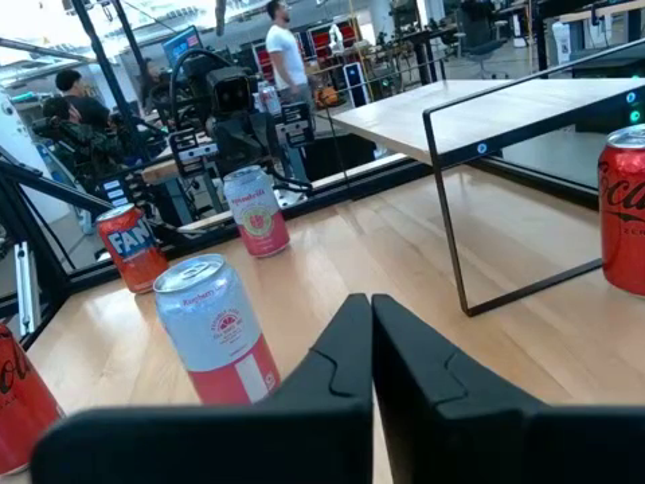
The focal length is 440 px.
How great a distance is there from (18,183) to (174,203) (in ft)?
4.509

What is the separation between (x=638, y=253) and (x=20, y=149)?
15.615 ft

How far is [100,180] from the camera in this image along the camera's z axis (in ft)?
7.696

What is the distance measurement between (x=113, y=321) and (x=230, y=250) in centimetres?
19.7

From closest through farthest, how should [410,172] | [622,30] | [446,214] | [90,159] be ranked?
[446,214] < [410,172] < [90,159] < [622,30]

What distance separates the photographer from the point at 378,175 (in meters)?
0.747

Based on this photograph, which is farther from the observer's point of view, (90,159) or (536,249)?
(90,159)

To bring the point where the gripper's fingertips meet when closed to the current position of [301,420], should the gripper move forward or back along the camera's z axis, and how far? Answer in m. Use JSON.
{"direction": "back", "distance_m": 0.073}

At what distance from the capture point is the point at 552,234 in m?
0.456

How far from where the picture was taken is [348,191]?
29.26 inches

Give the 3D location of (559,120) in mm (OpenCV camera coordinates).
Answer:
(178, -91, 324)

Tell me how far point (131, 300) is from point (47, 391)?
255 mm

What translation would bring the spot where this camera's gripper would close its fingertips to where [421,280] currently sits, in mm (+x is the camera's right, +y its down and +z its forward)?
(90, 21, 341)

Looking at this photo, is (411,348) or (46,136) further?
(46,136)

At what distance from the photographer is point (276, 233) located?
62.2 cm

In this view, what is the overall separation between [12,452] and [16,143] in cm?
451.0

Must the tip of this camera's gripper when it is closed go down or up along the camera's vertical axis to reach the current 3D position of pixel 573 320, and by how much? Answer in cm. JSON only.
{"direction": "down", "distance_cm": 4.2}

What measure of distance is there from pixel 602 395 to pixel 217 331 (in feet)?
0.821

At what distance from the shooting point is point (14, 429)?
0.348m

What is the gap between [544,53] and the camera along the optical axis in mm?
3302

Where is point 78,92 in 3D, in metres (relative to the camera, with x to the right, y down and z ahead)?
(-1.617, -0.995, 2.907)

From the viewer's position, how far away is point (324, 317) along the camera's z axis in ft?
1.442

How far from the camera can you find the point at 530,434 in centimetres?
3.7

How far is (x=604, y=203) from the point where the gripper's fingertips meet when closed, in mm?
289

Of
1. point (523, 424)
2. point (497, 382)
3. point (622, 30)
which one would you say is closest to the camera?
point (523, 424)

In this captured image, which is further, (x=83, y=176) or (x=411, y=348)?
(x=83, y=176)

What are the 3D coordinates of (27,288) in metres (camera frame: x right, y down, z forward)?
(-0.438, 0.069, 0.653)
